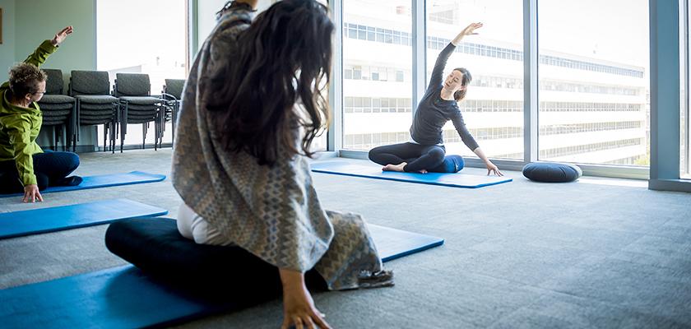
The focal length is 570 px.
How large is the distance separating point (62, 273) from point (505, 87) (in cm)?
414

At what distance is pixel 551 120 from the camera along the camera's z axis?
4844 millimetres

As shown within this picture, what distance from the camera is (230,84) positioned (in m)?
1.25

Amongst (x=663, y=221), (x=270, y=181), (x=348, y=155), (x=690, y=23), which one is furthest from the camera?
(x=348, y=155)

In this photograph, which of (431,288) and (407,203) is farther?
(407,203)

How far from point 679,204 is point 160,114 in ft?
18.5

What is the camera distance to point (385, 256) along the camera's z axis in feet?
6.40

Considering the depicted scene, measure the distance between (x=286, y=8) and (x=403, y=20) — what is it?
4.72m

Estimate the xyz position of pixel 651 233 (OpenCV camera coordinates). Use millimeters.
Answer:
(1265, 284, 2367)

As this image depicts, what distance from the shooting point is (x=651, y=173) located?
12.4ft

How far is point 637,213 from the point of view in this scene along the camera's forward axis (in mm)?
2826

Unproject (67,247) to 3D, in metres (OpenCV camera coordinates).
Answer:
(-1.03, 0.31, 2.12)

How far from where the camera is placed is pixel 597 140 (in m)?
4.60

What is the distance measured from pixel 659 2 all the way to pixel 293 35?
3.37 m

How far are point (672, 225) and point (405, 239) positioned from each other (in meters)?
1.25

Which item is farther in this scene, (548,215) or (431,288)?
(548,215)

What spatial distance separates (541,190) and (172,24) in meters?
5.94

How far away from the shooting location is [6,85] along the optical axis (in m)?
3.28

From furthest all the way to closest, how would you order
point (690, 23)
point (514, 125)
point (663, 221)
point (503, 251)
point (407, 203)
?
point (514, 125), point (690, 23), point (407, 203), point (663, 221), point (503, 251)

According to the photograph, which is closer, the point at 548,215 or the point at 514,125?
the point at 548,215

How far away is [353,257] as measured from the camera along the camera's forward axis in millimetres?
1597

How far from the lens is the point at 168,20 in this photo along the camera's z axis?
25.7 feet

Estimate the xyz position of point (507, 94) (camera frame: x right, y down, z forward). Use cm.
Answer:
(143, -62, 507)
